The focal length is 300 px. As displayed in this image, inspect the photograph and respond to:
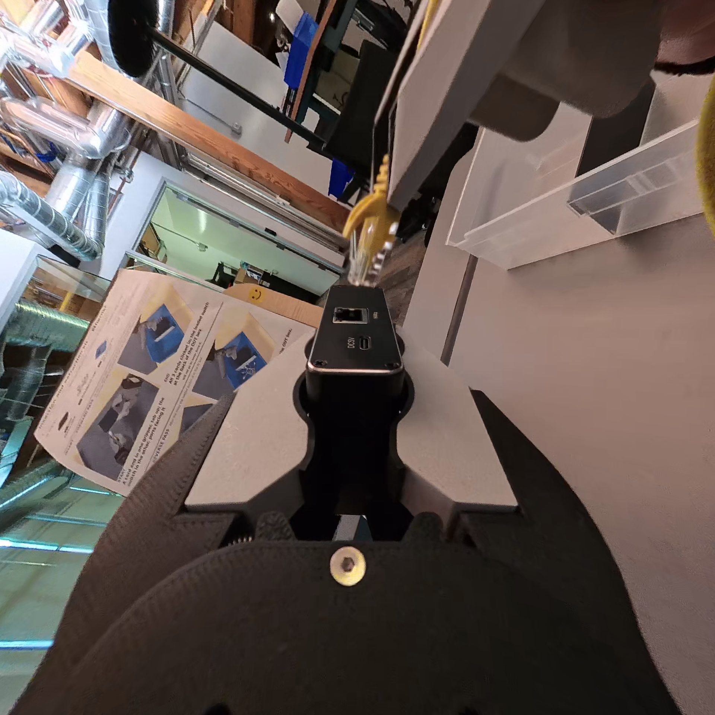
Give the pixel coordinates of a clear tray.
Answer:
(580, 193)

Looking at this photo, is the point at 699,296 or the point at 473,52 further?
the point at 699,296

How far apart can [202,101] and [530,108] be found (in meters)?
5.911

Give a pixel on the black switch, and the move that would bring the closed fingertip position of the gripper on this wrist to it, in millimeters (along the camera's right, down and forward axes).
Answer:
(354, 336), offset (0, 8, -55)

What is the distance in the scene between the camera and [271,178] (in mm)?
2660

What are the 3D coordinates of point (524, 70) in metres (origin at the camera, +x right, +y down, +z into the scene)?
(0.042, -0.072, 0.075)

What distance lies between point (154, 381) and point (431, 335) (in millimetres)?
429

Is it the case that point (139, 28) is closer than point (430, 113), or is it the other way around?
point (430, 113)

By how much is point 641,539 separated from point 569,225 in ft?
0.910

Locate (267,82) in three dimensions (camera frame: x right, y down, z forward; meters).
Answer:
(-1.377, -4.206, 4.594)

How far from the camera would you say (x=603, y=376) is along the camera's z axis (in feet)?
0.886

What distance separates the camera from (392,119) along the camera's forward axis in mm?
91

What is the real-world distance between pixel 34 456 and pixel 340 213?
557.2cm

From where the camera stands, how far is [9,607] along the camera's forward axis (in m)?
3.022

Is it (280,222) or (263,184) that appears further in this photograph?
(280,222)

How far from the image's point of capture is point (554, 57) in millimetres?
74

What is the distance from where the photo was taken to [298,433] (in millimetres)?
80

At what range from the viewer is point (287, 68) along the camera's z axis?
183.4cm

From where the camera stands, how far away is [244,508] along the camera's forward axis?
63 mm
